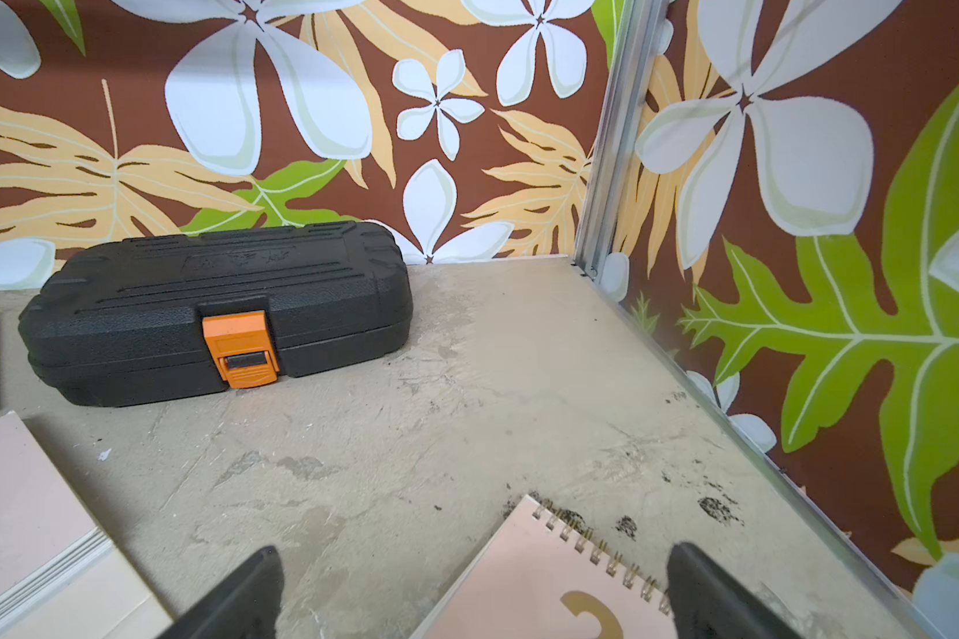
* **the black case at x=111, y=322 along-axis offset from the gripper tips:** 15.7 centimetres.
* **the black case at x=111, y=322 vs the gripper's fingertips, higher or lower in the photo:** Higher.
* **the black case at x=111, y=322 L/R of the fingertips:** Left.
